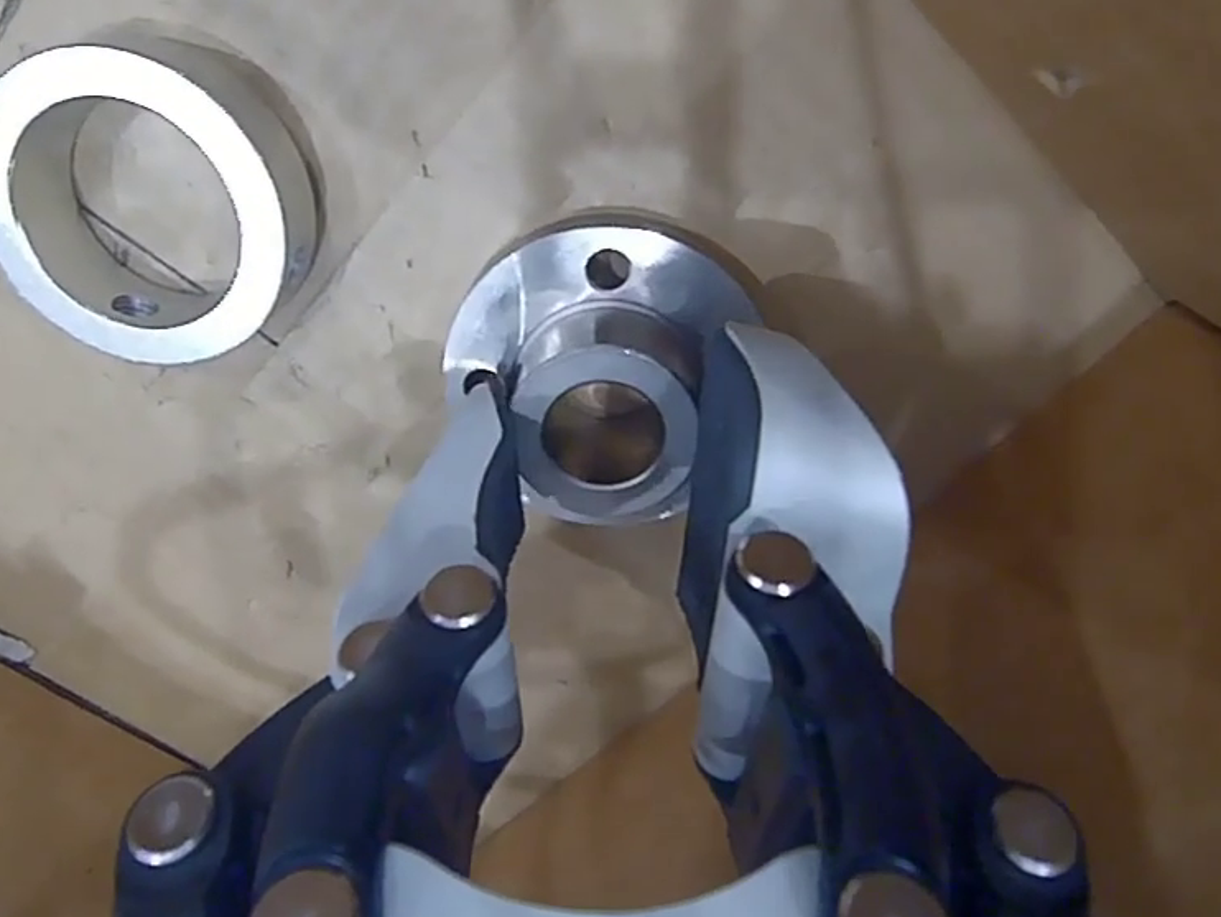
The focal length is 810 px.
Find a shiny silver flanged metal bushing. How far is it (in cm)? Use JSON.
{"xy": [22, 137], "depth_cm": 12.5}
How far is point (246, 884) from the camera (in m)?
0.070
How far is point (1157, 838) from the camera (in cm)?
9.5
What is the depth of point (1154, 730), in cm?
10.3
